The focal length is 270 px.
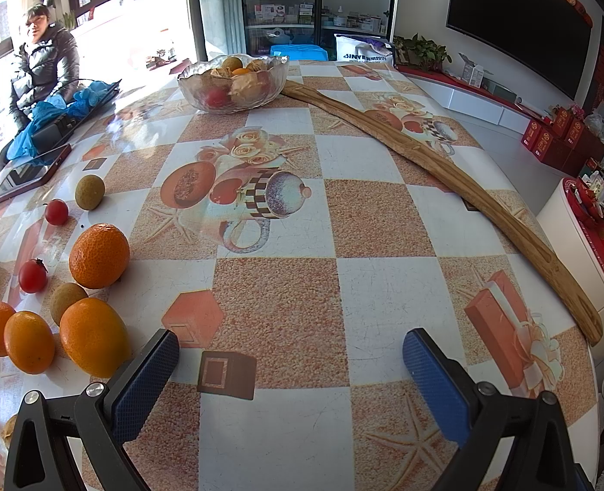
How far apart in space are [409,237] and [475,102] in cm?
215.3

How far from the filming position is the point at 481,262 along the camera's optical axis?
0.467ft

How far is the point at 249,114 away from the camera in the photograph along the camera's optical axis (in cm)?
24.8

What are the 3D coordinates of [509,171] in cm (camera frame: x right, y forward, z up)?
(133.3, 127.0, 48.4)

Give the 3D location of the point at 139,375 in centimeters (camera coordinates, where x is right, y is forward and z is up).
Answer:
(-5.4, 6.9, -4.3)

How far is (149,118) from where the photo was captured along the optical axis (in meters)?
0.257

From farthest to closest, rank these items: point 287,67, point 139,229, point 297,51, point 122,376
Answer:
point 297,51, point 287,67, point 139,229, point 122,376

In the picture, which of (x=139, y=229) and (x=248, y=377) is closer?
(x=248, y=377)

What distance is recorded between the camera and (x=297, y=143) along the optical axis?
210 mm

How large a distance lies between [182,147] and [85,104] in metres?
0.280

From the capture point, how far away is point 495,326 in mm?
116

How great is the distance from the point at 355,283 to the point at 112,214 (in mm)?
171

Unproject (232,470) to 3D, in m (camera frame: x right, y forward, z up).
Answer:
(-0.026, 0.075, -0.089)

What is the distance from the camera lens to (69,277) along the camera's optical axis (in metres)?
0.123

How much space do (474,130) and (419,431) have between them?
2.133 metres

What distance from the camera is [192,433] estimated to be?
8.3 centimetres

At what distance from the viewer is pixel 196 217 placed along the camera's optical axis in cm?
15.5

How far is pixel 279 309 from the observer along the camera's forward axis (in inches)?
4.77

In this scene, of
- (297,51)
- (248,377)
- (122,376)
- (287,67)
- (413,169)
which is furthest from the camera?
(297,51)

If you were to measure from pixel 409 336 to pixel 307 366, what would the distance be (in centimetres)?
4.6

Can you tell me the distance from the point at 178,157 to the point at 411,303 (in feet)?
0.665

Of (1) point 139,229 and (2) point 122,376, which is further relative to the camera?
(1) point 139,229

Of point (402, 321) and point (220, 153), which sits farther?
point (220, 153)
